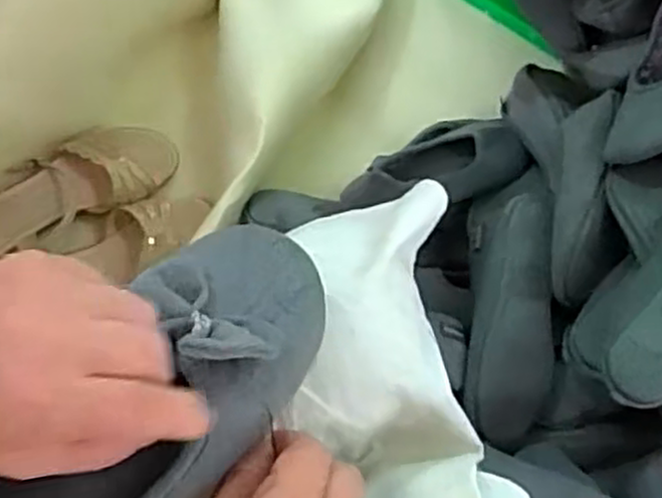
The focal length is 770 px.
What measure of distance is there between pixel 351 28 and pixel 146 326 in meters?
0.696

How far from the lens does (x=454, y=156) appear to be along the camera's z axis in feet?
2.742

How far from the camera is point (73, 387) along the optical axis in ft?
0.923

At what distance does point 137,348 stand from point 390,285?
0.163 metres

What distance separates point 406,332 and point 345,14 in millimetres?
600

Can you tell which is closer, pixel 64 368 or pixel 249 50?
pixel 64 368

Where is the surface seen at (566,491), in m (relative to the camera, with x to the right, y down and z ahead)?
(0.213, 0.219, 0.681)

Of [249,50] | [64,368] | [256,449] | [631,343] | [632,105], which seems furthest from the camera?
[249,50]

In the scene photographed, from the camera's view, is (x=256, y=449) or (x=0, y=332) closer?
(x=0, y=332)

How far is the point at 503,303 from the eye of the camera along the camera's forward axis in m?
0.722

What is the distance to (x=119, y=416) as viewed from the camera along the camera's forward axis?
0.934ft

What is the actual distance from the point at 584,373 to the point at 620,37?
1.151ft

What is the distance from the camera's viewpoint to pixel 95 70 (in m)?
0.861

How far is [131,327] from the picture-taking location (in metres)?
0.303

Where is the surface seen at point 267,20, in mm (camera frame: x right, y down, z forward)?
(-75, -273, 952)

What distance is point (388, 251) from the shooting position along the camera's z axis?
0.427 meters

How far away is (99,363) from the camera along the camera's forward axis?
0.289 m

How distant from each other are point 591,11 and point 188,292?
0.603 meters

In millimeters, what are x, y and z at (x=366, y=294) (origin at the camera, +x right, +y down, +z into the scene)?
(19, 24, 409)

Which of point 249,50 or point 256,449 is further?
point 249,50

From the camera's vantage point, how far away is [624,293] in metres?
0.654

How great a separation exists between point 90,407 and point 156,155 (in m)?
0.633

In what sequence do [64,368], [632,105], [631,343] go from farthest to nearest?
[632,105] > [631,343] > [64,368]
